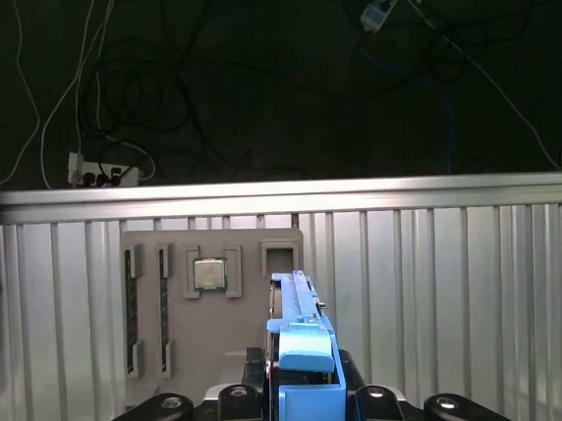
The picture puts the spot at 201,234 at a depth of 17.4 inches.
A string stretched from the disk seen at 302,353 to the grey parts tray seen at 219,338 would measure 13.5 inches.
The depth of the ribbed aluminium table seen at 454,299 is 18.1 inches.
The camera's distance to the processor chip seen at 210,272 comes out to 16.9 inches.
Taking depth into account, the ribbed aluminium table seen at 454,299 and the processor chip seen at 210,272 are 11.4 inches apart.
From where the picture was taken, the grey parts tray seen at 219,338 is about 17.4 inches away.
